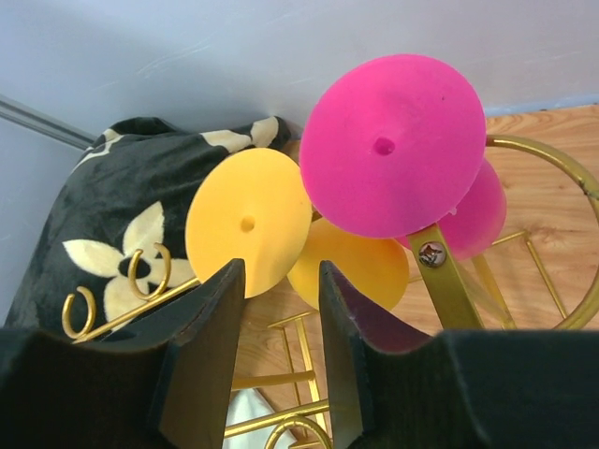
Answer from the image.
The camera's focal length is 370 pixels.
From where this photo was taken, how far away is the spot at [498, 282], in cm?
40.6 cm

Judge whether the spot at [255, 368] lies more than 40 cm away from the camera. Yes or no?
yes

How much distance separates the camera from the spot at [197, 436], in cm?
8.0 cm

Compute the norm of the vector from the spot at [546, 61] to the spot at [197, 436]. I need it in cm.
44.1 cm

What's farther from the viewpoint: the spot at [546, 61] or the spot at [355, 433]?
the spot at [546, 61]

